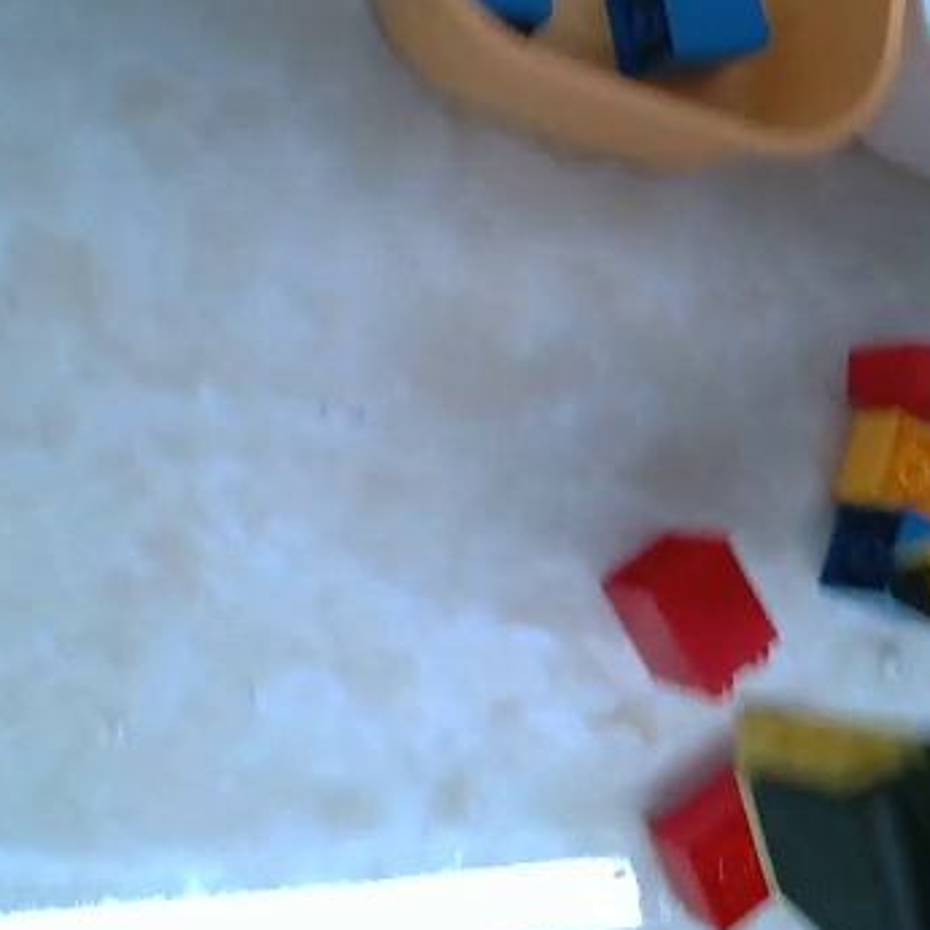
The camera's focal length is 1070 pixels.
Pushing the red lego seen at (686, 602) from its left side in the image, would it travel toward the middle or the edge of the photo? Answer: The edge
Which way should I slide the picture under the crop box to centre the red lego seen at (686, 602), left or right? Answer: Left
